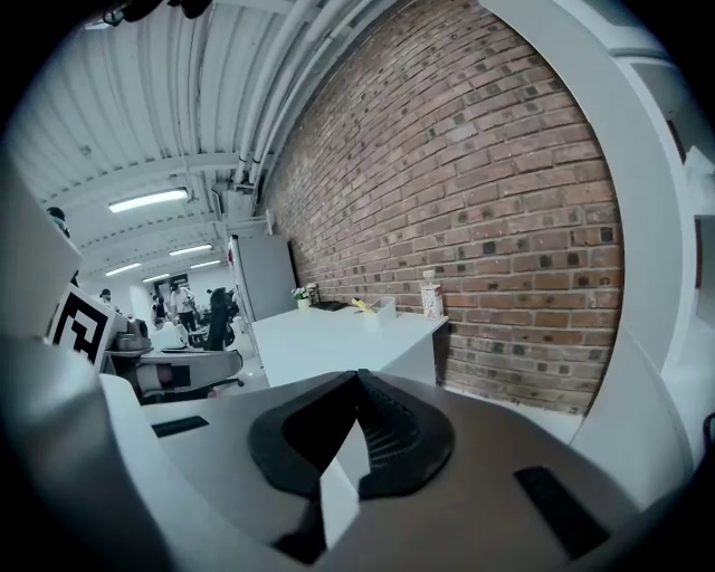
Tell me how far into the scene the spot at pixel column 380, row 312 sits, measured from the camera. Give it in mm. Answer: 628 millimeters
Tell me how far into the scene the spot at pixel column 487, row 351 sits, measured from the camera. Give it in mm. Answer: 516 millimeters
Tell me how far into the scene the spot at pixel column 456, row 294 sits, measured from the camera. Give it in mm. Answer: 578 millimeters
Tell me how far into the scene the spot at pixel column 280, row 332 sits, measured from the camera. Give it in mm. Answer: 825 millimeters
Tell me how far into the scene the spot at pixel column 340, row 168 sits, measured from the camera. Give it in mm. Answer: 884 millimeters
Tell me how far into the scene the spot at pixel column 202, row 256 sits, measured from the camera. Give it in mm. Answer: 3251 millimeters
